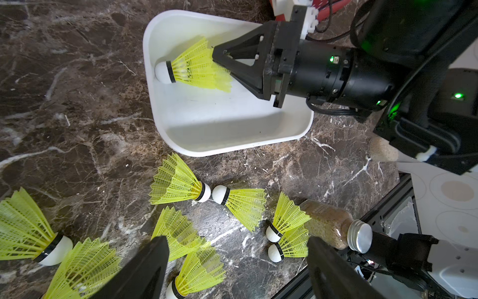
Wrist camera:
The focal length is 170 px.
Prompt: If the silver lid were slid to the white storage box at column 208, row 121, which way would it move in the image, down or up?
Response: up

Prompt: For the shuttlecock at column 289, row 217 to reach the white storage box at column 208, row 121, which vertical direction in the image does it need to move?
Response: up

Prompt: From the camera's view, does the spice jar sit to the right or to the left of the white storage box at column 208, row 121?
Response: right

